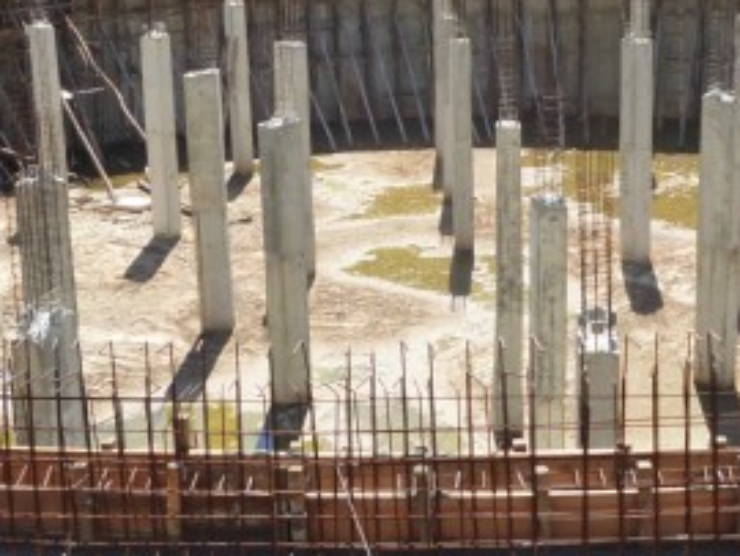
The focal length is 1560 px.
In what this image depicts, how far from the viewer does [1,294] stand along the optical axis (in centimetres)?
2146

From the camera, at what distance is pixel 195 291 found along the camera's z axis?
21.6m

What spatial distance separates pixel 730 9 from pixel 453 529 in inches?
806

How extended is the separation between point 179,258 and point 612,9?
40.9ft

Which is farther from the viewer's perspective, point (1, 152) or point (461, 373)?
point (1, 152)

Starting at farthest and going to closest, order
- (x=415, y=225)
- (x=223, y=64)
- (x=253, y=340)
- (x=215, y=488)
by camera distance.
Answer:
(x=223, y=64) → (x=415, y=225) → (x=253, y=340) → (x=215, y=488)

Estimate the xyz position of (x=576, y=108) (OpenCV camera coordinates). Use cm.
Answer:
(425, -349, 3192)

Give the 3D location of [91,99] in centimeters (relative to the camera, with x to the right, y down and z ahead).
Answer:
(-542, -347, 3034)

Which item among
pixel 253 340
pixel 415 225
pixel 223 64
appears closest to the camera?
pixel 253 340

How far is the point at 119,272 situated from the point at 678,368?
8345 millimetres

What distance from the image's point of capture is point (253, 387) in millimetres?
18319

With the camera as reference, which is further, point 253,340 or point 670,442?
point 253,340

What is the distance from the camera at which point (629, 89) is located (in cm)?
2277

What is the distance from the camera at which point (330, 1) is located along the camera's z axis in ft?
104

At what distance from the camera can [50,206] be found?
17979mm

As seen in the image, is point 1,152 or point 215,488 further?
point 1,152

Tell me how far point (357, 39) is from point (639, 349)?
14.6 m

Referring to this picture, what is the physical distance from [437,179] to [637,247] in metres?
5.42

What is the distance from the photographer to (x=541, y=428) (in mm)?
15533

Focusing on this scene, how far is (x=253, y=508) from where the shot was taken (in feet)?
41.3

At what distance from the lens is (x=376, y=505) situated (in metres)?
12.4

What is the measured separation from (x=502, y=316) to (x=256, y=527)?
5744 mm

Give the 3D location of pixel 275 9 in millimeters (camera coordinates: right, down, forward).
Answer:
(-1922, -5465, 31583)
